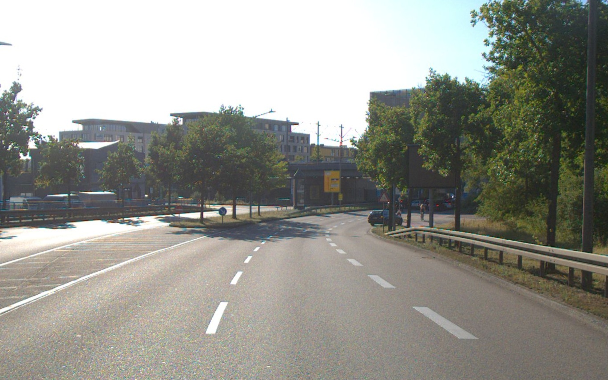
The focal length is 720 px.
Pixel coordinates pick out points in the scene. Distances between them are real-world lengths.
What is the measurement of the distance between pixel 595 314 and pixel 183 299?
656 cm

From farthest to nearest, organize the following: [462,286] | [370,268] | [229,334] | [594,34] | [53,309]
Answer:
[370,268] → [462,286] → [594,34] → [53,309] → [229,334]

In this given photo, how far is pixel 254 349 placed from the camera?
802cm

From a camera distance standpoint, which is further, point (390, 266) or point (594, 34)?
point (390, 266)

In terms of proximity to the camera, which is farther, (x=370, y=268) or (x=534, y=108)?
(x=370, y=268)

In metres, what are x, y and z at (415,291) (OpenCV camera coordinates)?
(2.24, 1.93, 14.39)

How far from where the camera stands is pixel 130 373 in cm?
673

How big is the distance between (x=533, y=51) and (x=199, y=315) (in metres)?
11.4

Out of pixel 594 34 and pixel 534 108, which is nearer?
pixel 594 34

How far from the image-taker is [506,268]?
18.2 meters

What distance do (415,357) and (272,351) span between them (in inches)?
61.8

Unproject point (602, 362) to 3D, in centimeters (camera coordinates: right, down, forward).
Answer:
(321, 177, 771)

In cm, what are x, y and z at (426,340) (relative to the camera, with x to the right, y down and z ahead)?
(146, 172, 858)

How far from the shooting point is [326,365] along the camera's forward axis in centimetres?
715

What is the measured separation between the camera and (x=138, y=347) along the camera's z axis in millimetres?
7961

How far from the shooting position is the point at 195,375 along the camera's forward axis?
6.68 m

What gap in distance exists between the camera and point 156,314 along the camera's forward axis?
1042 cm

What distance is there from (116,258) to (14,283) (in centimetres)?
683

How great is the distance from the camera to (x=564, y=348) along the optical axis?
27.8ft

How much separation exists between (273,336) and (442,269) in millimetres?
12143

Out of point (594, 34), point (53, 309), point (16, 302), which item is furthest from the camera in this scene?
point (594, 34)

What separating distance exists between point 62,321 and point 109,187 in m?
57.9

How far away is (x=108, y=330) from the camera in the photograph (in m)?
8.89
